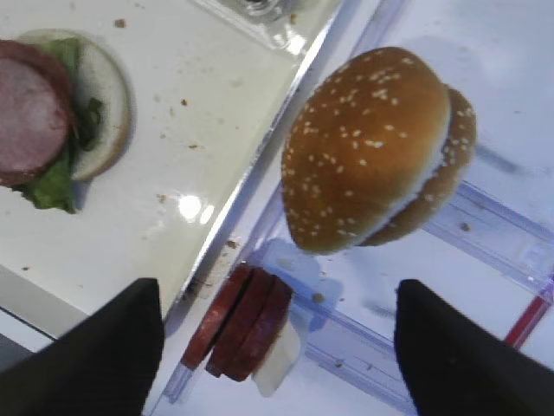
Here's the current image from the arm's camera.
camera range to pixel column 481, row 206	24.8 centimetres
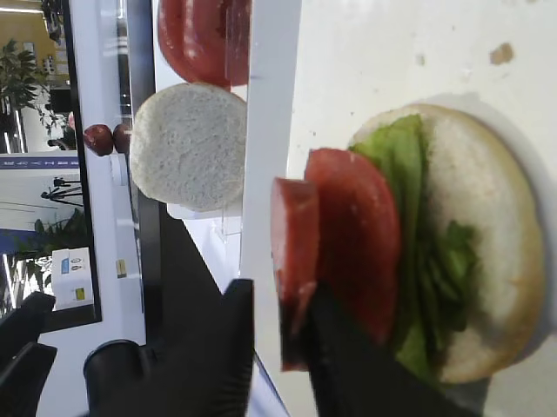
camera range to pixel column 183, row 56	25.8 centimetres
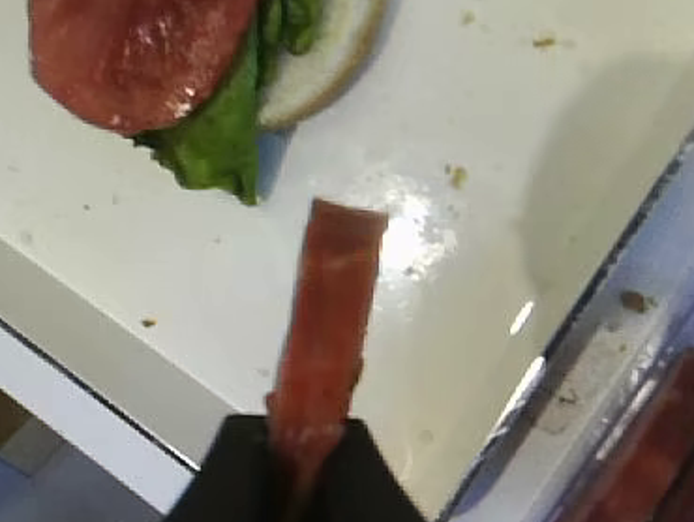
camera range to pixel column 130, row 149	27.3 centimetres
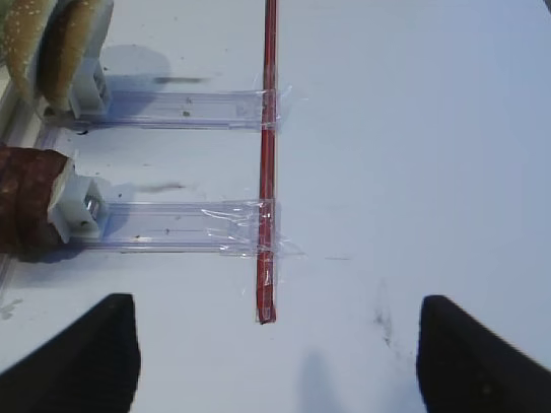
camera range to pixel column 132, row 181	35.3 centimetres
